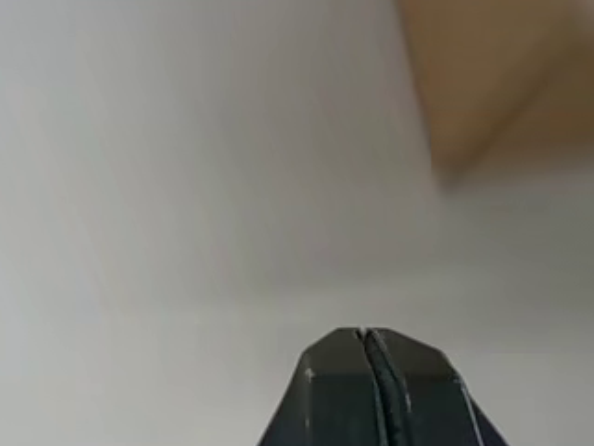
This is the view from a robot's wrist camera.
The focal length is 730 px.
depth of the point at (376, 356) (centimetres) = 8
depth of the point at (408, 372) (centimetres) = 7
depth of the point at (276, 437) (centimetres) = 7
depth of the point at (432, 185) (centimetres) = 13
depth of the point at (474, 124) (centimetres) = 12
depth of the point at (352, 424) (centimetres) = 7
